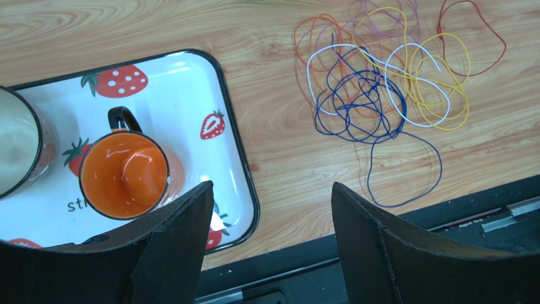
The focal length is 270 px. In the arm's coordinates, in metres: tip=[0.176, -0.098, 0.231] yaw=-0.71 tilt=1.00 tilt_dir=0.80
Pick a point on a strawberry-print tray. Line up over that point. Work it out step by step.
Strawberry-print tray: at (228, 145)
Where the gripper would land: (257, 188)
Error right in the image ≈ -0.039 m
Error up in the image ≈ 0.056 m
Image right, in the arm's axes = (cos(yaw), sin(yaw)) = (cos(-0.71), sin(-0.71)) = (0.758, -0.652)
Image up, in the arm's axes = (-sin(yaw), cos(yaw)) = (0.652, 0.758)
Move = error right · image right + error up · image up = -0.039 · (0.758, -0.652) + 0.056 · (0.652, 0.758) = (0.007, 0.068) m
Target = tip + move = (0.176, -0.098) + (0.007, 0.068) = (0.183, -0.030) m
Distance to move = √(0.007² + 0.068²) = 0.068 m
Lined up to begin with (within 0.02 m)? 0.068 ≥ 0.02, so no
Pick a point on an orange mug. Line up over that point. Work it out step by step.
Orange mug: at (123, 174)
Where the gripper would land: (257, 188)
Error right in the image ≈ -0.168 m
Error up in the image ≈ 0.015 m
Image right, in the arm's axes = (cos(yaw), sin(yaw)) = (cos(-0.71), sin(-0.71)) = (0.758, -0.652)
Image up, in the arm's axes = (-sin(yaw), cos(yaw)) = (0.652, 0.758)
Move = error right · image right + error up · image up = -0.168 · (0.758, -0.652) + 0.015 · (0.652, 0.758) = (-0.118, 0.121) m
Target = tip + move = (0.176, -0.098) + (-0.118, 0.121) = (0.058, 0.023) m
Distance to move = √((-0.118)² + 0.121²) = 0.169 m
Lined up to begin with (within 0.02 m)? 0.169 ≥ 0.02, so no
